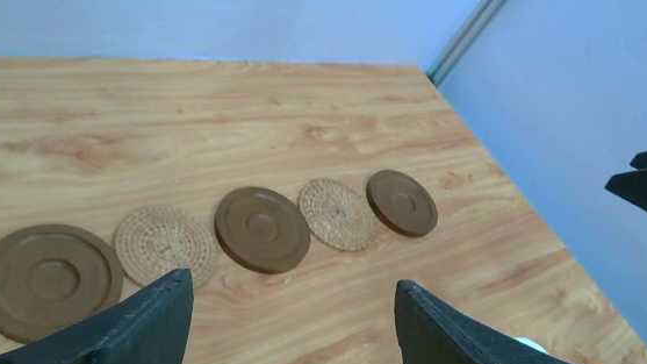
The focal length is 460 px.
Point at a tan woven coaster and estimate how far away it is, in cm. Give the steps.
Location: (337, 212)
Endpoints: (307, 184), (367, 244)
Apparent size = sqrt((367 - 307)^2 + (244 - 184)^2) = 85 px
Physical size: about 10.6 cm
Distance = focal length * physical size / apparent size = 460 * 10.6 / 85 = 57.4 cm
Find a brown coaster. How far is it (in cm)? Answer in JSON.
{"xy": [45, 278], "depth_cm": 37.5}
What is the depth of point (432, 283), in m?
0.570
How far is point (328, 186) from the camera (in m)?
0.589
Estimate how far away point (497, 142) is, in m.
0.869
